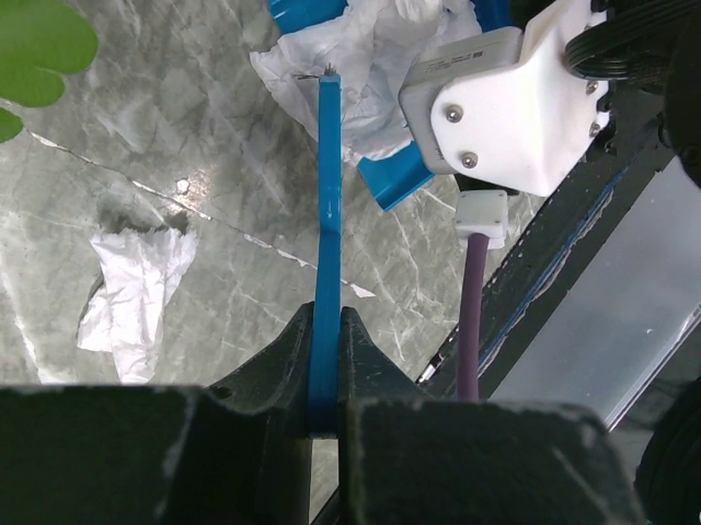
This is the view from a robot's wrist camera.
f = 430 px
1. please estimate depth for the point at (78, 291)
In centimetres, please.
20.5 cm.
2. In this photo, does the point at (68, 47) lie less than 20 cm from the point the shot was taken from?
Yes.
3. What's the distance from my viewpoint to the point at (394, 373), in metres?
0.086 m.
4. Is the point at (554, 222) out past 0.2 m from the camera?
Yes.
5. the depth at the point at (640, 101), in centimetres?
34.6 cm.
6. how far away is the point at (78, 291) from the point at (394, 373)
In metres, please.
0.184 m.
